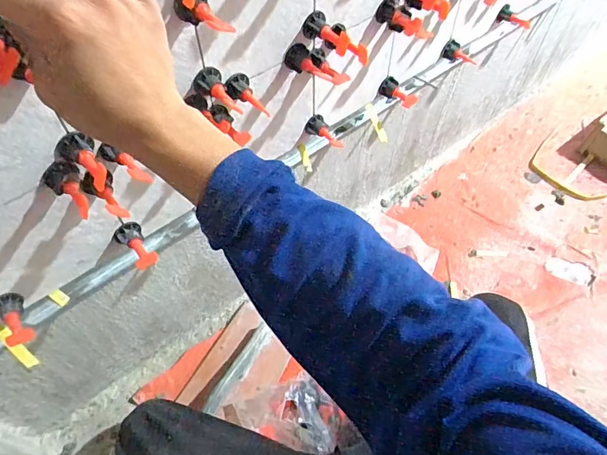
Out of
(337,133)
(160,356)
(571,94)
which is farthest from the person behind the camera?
(571,94)

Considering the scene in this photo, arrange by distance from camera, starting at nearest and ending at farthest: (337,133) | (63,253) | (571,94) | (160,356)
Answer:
(63,253) < (337,133) < (160,356) < (571,94)

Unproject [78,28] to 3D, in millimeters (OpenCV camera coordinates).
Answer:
(-118, -105, 236)

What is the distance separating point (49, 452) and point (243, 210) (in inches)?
28.91

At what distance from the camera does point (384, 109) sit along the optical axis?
2.605ft

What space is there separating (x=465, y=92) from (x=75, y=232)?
0.849m

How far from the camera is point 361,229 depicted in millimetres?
295

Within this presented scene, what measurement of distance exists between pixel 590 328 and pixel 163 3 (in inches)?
37.35

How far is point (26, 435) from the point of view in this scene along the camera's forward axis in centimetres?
73.9

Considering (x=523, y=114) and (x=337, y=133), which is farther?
(x=523, y=114)

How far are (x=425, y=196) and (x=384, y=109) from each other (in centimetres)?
35.6

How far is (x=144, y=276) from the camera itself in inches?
26.50

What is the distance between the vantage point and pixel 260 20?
0.479 metres

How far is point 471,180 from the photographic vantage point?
3.641ft

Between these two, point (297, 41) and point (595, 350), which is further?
point (595, 350)

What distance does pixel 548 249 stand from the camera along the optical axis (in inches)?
39.47

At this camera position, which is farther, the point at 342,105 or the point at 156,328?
the point at 156,328

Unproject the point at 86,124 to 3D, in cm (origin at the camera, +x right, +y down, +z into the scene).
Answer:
(-13.6, -6.4, 28.2)

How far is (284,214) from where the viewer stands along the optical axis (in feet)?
0.907

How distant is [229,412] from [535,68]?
1125mm

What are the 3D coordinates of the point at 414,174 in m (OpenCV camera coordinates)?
(0.273, -0.130, 1.105)

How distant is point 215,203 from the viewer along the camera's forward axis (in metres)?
0.275

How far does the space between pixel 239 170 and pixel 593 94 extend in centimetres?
140.0
